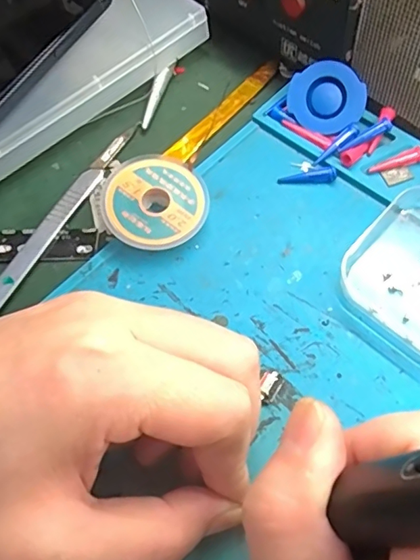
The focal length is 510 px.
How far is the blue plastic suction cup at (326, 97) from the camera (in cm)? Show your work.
Edges: (286, 97), (367, 97)
True size ~ 4.0 cm
Apparent size = 367 - 286 = 81 px
Depth = focal length * true size / apparent size = 510 * 4.0 / 81 = 25.2 cm
